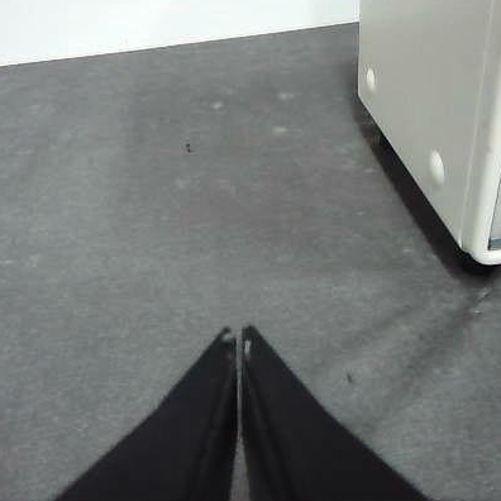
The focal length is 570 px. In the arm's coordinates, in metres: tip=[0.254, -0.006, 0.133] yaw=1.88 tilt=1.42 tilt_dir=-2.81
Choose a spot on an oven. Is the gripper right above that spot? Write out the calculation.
Oven: pixel (433, 56)
Where the gripper would land: below the picture
Error right in the picture ≈ 0.095 m
Error up in the picture ≈ 0.179 m
Picture right, in the arm's axes = (cos(yaw), sin(yaw)) = (cos(1.88), sin(1.88)) = (-0.304, 0.953)
Picture up, in the arm's axes = (-sin(yaw), cos(yaw)) = (-0.953, -0.304)
Move = error right × picture right + error up × picture up = 0.095 × (-0.304, 0.953) + 0.179 × (-0.953, -0.304) = (-0.199, 0.036) m
Goal = tip + move = (0.254, -0.006) + (-0.199, 0.036) = (0.055, 0.030) m
Distance to move = √((-0.199)² + 0.036²) = 0.202 m
Lined up (within 0.02 m)? 0.202 ≥ 0.02, so no
